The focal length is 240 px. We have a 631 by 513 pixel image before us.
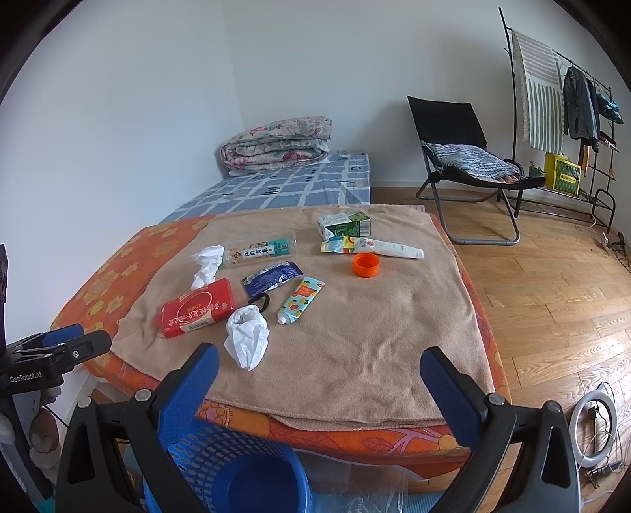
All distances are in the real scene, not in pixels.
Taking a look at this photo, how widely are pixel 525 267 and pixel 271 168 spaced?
1589 millimetres

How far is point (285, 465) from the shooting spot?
14.80 inches

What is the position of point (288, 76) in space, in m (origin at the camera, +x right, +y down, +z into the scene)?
(-0.238, -1.562, 1.432)

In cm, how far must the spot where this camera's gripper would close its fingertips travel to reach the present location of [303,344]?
20.4

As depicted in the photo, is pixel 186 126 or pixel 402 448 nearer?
pixel 402 448

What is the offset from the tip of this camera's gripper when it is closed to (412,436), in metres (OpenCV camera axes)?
(0.103, 0.143, 0.082)

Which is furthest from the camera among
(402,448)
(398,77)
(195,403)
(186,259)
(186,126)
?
(398,77)

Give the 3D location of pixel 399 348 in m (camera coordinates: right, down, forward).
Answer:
(0.108, 0.099, 0.300)

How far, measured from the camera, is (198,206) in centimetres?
104.0

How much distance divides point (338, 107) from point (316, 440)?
1.979 metres

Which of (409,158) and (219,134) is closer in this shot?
(219,134)

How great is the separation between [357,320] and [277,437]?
0.644 feet

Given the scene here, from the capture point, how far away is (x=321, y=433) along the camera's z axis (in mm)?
227

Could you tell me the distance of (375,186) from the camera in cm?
185.4

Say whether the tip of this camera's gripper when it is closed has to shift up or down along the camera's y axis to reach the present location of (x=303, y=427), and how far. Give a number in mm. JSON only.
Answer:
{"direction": "down", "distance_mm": 136}

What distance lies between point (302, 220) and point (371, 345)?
1.328 feet

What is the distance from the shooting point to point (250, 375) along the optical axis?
11.48 inches

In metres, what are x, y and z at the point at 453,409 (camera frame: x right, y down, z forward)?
(0.050, 0.050, 0.069)

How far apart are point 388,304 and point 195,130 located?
4.941ft

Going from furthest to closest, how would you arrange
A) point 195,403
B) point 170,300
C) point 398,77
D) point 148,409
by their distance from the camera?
point 398,77
point 170,300
point 195,403
point 148,409

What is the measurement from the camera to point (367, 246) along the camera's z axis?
0.464m

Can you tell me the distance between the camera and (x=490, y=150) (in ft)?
4.623

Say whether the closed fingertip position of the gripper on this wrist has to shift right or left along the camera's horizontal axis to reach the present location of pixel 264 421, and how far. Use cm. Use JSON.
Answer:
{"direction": "left", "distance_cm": 6.4}

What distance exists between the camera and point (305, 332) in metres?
0.337

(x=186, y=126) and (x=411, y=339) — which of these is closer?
(x=411, y=339)

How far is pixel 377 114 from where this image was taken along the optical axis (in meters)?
1.521

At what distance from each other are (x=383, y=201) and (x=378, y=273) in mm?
1334
